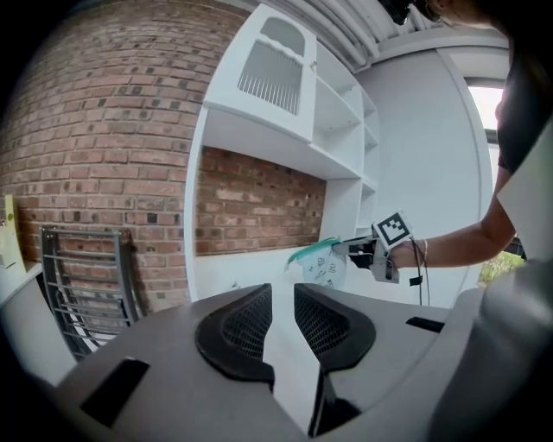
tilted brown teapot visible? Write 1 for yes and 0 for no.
0

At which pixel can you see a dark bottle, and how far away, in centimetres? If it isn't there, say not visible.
not visible

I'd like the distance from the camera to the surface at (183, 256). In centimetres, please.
48.2

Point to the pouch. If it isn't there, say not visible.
(323, 265)

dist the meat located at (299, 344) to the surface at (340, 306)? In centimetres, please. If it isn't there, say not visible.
not visible

